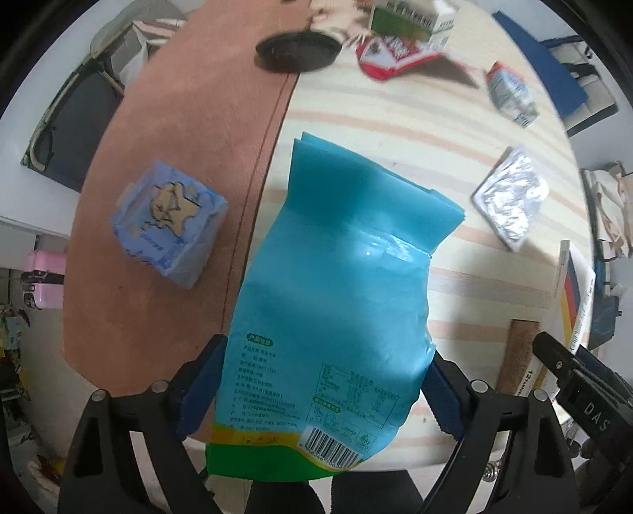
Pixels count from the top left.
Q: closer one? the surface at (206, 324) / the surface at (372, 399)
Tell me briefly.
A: The surface at (372, 399) is nearer the lens.
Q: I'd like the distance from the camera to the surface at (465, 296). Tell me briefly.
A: I'd estimate 19.4 centimetres.
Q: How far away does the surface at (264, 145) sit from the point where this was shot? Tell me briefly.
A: Maybe 21.6 centimetres.
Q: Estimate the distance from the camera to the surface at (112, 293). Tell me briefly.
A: Roughly 20.0 centimetres from the viewpoint.
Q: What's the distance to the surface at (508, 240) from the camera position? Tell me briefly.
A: 19.9 centimetres.
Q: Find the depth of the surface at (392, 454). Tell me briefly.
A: 17.7 centimetres.
